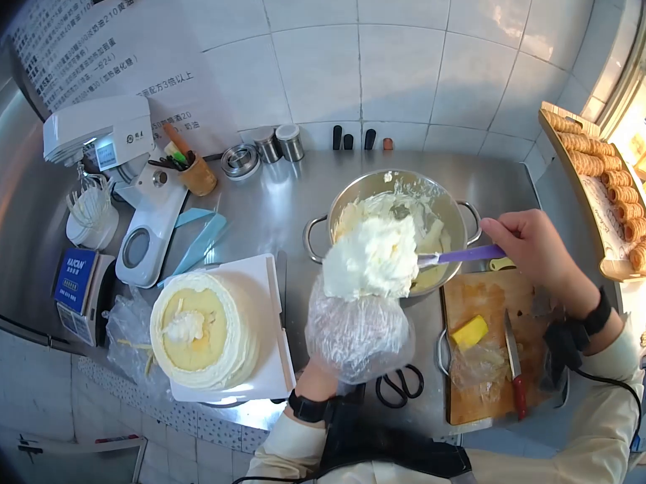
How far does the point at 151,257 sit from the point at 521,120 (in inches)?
46.77

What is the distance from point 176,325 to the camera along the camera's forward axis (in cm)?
33.7

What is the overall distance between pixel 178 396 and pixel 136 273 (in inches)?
16.88

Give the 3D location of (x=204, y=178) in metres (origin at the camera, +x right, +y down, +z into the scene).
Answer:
(-0.366, -0.194, 0.717)

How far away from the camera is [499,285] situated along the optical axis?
0.510m

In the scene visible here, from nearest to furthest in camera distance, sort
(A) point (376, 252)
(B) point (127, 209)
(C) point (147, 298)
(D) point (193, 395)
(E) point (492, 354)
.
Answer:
1. (A) point (376, 252)
2. (D) point (193, 395)
3. (E) point (492, 354)
4. (C) point (147, 298)
5. (B) point (127, 209)

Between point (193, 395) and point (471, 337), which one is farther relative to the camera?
point (471, 337)

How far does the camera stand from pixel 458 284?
20.90 inches

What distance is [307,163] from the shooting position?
0.803 meters

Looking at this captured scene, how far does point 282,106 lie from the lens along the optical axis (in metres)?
0.653

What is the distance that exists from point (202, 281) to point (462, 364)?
0.530 m

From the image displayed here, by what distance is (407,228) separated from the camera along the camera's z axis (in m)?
0.223

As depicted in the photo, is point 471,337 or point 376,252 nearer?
point 376,252

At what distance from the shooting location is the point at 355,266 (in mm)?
220

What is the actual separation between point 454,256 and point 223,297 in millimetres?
332

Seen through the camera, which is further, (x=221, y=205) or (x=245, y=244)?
(x=245, y=244)

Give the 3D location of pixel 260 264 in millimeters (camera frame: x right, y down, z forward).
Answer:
(-115, 41, 469)

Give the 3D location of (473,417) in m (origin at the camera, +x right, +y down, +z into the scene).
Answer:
(0.326, 0.390, 0.396)

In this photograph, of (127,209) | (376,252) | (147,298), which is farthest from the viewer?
(127,209)

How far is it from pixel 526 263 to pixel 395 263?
14.9 centimetres

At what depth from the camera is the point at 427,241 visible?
0.528 m

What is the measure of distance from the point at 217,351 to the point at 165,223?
0.531m

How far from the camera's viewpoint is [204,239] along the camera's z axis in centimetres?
65.9
